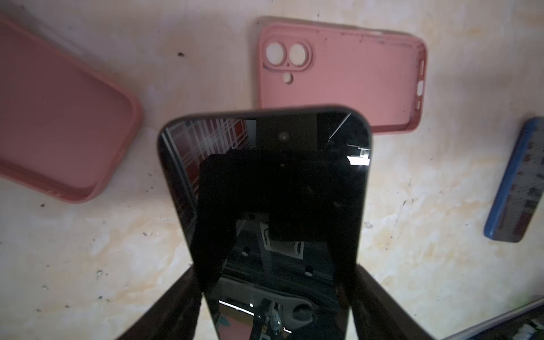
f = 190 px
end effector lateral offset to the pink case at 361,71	Right: 7 centimeters.
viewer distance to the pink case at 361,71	16 centimeters.
